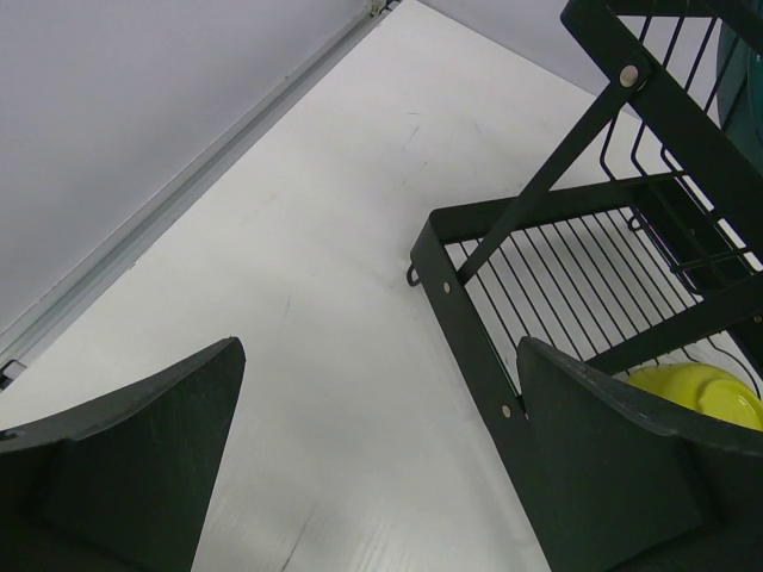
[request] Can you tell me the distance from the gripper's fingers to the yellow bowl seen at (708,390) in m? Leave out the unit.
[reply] 0.297
